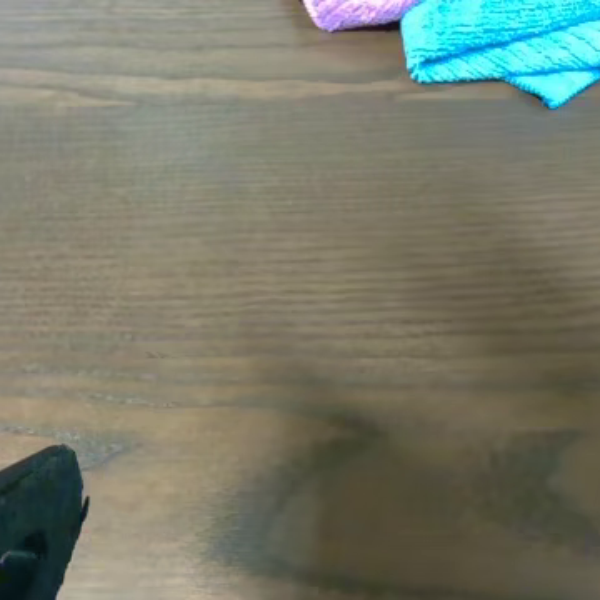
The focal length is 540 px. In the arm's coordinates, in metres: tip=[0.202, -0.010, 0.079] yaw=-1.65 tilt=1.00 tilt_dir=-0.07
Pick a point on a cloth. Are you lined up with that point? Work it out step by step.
Cloth: at (547, 44)
Where the gripper would land if it went straight down: (344, 563)
Offset right in the picture ≈ 0.104 m
Offset up in the picture ≈ 0.241 m
Picture right, in the arm's axes = (cos(yaw), sin(yaw)) = (cos(-1.65), sin(-1.65)) = (-0.079, -0.997)
Picture up, in the arm's axes = (-sin(yaw), cos(yaw)) = (0.997, -0.079)
Move = offset right × picture right + offset up × picture up = 0.104 × (-0.079, -0.997) + 0.241 × (0.997, -0.079) = (0.232, -0.123) m
Goal = tip + move = (0.202, -0.010) + (0.232, -0.123) = (0.434, -0.133) m
Length of the move = √(0.232² + (-0.123)²) = 0.263 m
Lined up (within 0.02 m)? 0.263 ≥ 0.02, so no
